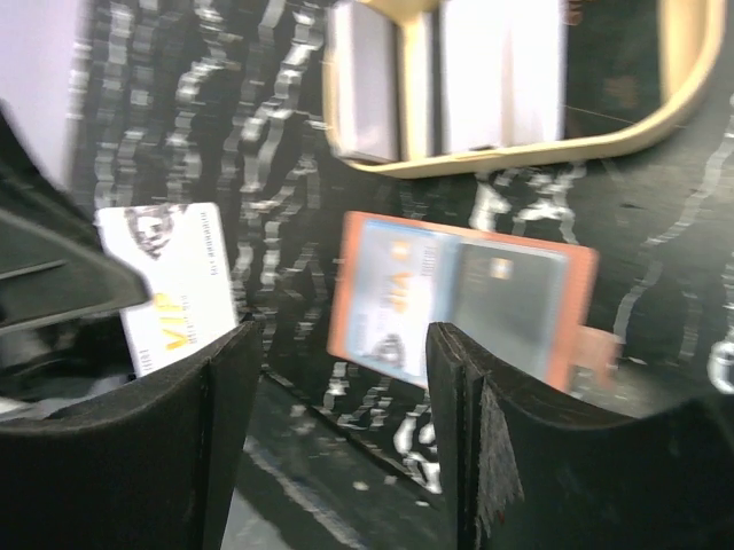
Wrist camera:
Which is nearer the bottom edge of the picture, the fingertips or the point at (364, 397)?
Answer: The point at (364, 397) is closer to the bottom edge than the fingertips.
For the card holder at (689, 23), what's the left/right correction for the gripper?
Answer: Something like 14.8 centimeters right.
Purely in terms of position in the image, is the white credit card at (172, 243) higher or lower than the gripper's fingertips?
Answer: In the image, the white credit card at (172, 243) appears higher than the gripper's fingertips.
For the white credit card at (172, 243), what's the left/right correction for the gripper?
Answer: Something like 6.8 centimeters left.
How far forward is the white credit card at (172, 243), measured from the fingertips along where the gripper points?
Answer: Roughly 4.2 centimeters ahead of the tips.
